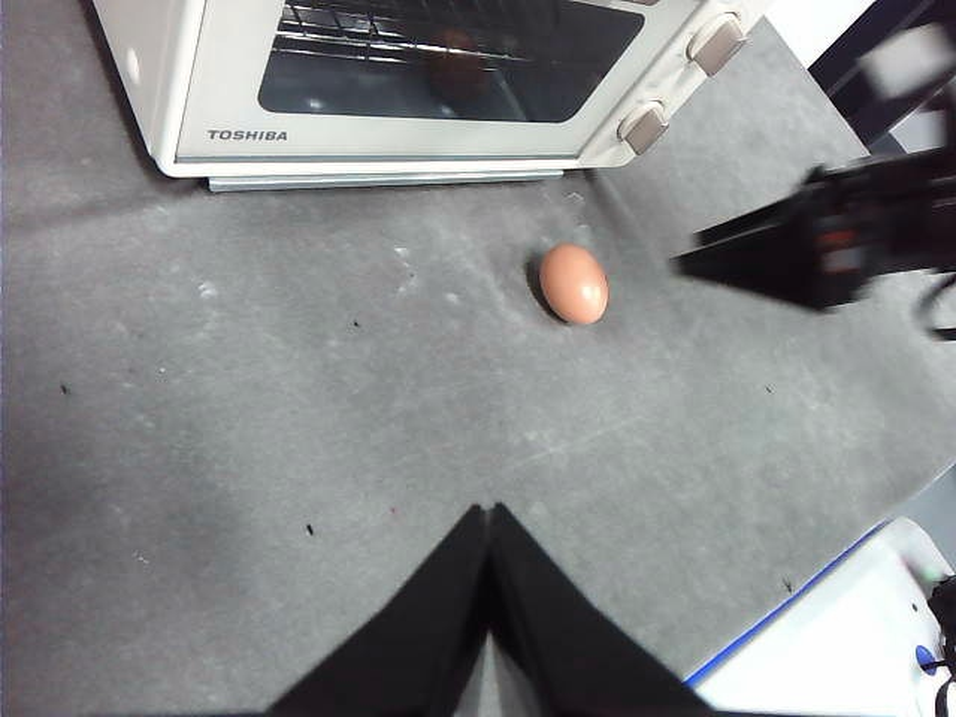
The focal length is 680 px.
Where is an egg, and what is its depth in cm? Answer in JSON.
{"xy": [575, 286], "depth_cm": 45.5}
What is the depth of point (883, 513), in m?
0.546
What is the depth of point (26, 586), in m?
0.259
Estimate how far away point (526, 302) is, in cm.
46.7
